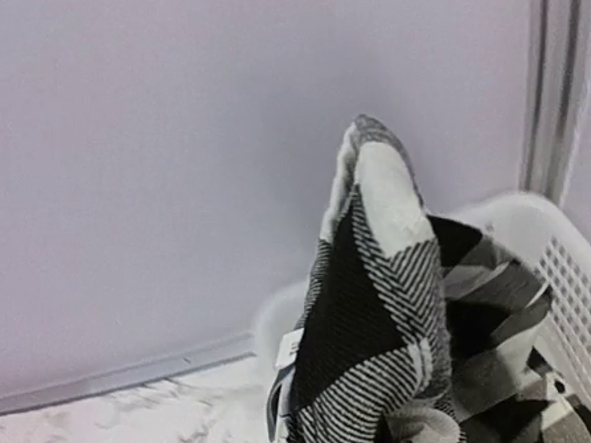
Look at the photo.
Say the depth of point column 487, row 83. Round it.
28 centimetres

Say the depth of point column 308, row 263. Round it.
39 centimetres

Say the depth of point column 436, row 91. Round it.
28 centimetres

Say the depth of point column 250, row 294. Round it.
41 centimetres

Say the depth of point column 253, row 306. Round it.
42 centimetres

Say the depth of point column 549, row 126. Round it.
30 centimetres

